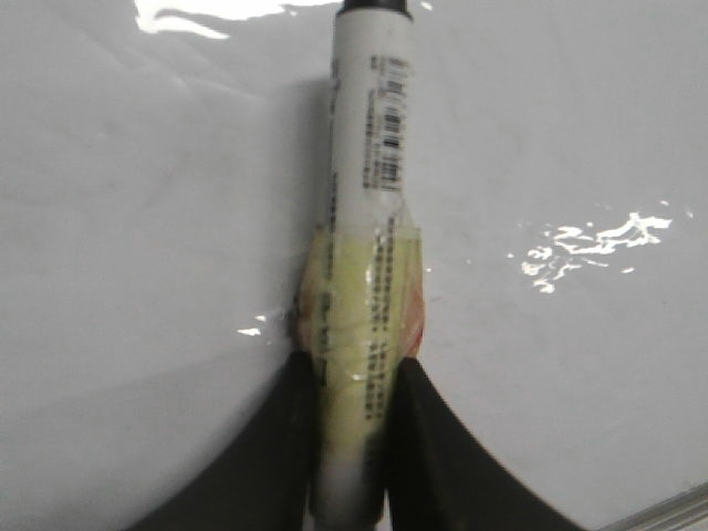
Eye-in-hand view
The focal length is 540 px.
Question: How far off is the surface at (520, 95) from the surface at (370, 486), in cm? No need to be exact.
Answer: Roughly 10 cm in a straight line.

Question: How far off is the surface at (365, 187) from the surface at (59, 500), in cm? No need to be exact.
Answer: Roughly 9 cm in a straight line.

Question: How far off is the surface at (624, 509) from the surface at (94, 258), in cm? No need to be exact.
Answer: Roughly 15 cm in a straight line.

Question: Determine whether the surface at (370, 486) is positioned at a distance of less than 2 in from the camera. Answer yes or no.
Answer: No.

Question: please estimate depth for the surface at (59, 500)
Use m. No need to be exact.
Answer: The camera is 0.11 m from the surface at (59, 500).

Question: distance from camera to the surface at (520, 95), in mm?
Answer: About 140 mm from the camera.

